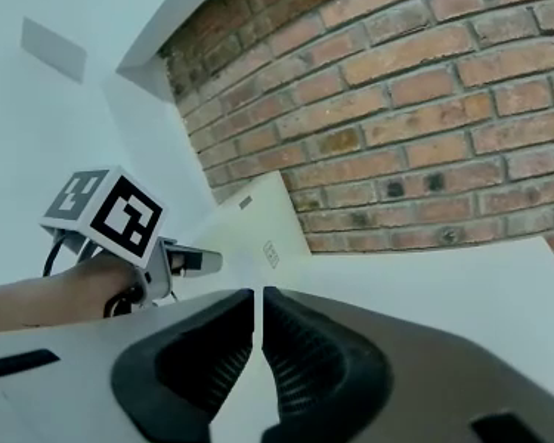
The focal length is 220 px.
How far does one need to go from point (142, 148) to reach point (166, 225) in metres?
0.239

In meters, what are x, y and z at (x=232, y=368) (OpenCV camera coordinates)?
(-0.019, 0.070, 0.098)

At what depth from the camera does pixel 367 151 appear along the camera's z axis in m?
0.434

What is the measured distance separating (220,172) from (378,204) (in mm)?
454

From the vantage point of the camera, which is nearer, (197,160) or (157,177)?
(157,177)

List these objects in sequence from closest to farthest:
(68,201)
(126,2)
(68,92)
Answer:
(68,201) < (126,2) < (68,92)

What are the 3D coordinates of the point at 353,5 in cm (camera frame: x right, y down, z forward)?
(15.9, -39.5, 29.1)

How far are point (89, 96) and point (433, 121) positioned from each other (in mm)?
931

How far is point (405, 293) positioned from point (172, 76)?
0.856 m

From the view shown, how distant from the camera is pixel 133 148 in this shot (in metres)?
0.531

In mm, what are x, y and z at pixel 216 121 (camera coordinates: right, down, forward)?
(-172, -281, 574)

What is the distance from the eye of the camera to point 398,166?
1.376 ft

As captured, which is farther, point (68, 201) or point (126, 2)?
point (126, 2)

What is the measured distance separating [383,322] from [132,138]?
687 mm

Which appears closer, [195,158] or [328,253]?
[328,253]

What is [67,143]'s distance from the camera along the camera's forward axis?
475 mm

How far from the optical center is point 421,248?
1.585ft

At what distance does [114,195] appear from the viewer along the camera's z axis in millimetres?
151

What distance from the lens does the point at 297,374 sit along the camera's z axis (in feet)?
0.286

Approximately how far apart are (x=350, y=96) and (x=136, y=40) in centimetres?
53.5

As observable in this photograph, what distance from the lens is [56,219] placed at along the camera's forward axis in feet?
0.429

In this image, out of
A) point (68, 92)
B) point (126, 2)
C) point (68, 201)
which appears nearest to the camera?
point (68, 201)

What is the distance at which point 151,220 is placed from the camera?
0.182 m
